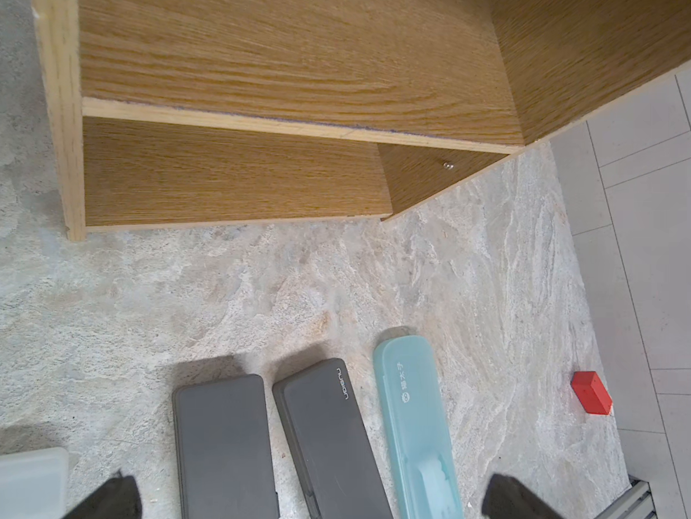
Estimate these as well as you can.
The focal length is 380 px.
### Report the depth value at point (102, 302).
26.1 cm

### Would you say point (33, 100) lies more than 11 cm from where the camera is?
yes

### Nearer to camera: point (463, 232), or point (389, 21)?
point (389, 21)

